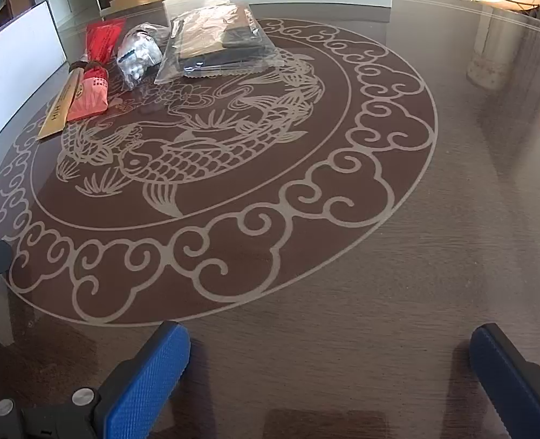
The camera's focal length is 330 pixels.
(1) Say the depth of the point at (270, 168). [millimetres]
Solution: 205 millimetres.
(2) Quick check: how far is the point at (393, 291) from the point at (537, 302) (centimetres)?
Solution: 8.0 centimetres.
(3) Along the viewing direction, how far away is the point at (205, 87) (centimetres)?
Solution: 28.2 centimetres.
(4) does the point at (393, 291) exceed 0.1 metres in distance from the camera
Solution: Yes.
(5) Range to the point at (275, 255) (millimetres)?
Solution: 167 millimetres.
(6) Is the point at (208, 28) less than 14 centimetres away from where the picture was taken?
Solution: No.
